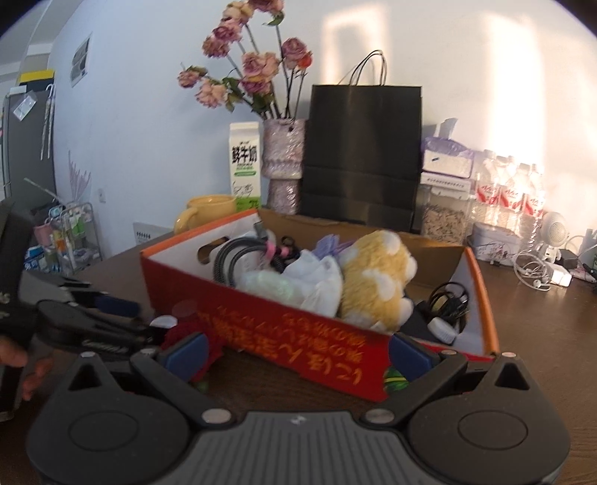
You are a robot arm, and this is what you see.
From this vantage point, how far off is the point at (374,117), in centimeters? approximately 50.6 cm
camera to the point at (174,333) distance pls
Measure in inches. approximately 8.4 in
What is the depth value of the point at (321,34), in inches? approximately 21.6 in
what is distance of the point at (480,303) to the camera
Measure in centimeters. approximately 20.1 cm
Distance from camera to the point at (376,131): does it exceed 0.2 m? yes
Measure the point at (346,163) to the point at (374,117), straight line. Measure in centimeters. approximately 12.2 cm
